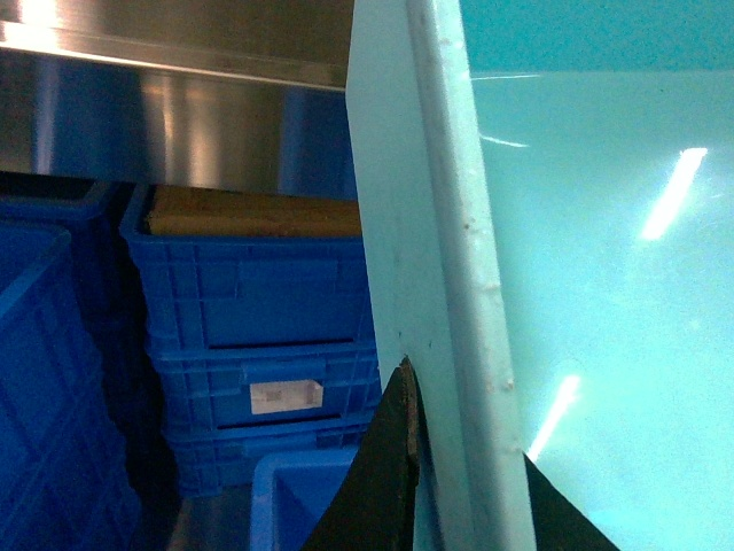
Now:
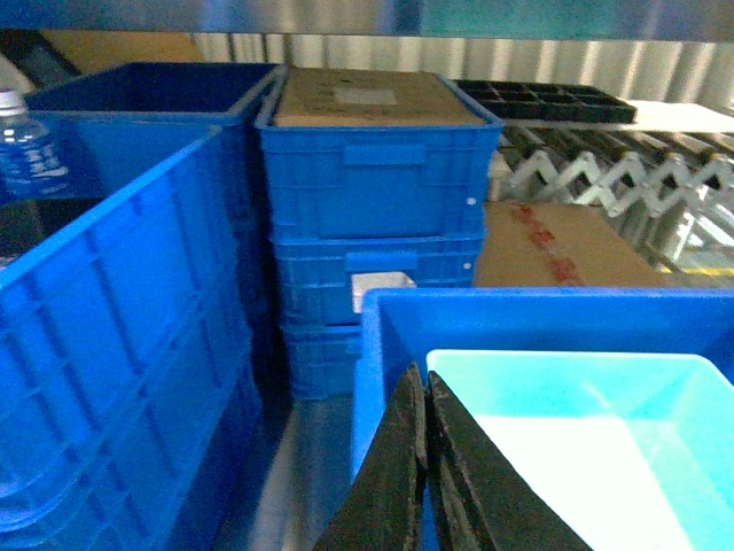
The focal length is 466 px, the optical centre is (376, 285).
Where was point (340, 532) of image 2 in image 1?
on the gripper
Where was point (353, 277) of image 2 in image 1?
[251, 386]
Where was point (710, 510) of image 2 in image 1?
out of view
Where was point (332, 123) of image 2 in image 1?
[223, 226]
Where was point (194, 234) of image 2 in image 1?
[28, 395]
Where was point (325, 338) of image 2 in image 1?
[217, 442]
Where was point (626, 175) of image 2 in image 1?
hidden
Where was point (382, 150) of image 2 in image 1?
[285, 265]
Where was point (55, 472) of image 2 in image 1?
out of view
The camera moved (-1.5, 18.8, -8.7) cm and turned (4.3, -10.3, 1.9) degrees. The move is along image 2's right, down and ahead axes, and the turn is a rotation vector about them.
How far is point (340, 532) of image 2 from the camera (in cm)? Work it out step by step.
In image 1: it moves with the camera, so can't triangulate
Depth ≈ 6.1 cm
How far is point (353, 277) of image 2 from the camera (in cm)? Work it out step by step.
In image 1: (251, 386)
Lens distortion: small
Corrected for the turn = (251, 386) rotated by (-4.3, 10.3, -1.9) degrees = (340, 422)
Parallax in y = 422 − 277 = 145 px
Pixels from centre = 422 − 285 = 137 px
Depth = (focal length × move down − pixels from centre × move ahead) ÷ parallax = (466 × 18.8 − 137 × (-8.7)) ÷ 145 = (8760.8 − (-1191.9)) ÷ 145 = 9952.7 ÷ 145 = 68.6 cm
